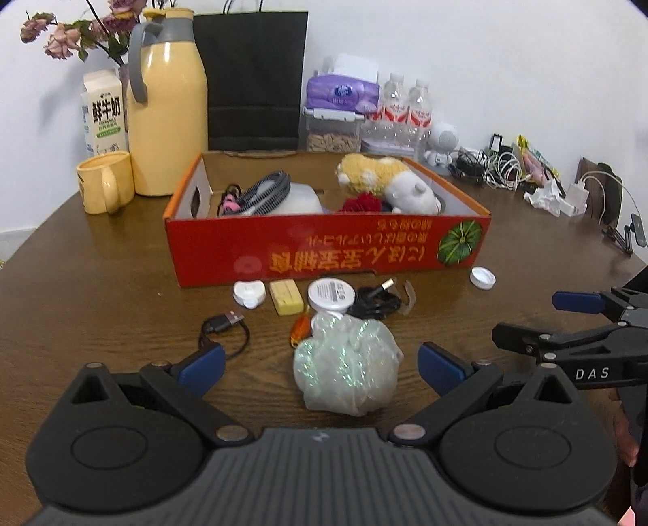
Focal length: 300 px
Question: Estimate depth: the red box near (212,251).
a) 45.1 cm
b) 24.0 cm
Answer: b)

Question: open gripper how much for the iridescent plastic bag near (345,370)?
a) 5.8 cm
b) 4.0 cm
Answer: a)

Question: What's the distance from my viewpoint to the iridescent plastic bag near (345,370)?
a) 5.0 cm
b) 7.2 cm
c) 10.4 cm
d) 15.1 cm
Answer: d)

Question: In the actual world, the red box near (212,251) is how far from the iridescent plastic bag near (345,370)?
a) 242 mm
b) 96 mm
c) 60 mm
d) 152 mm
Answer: d)

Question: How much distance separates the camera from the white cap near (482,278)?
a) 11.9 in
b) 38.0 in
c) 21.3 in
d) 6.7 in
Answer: a)

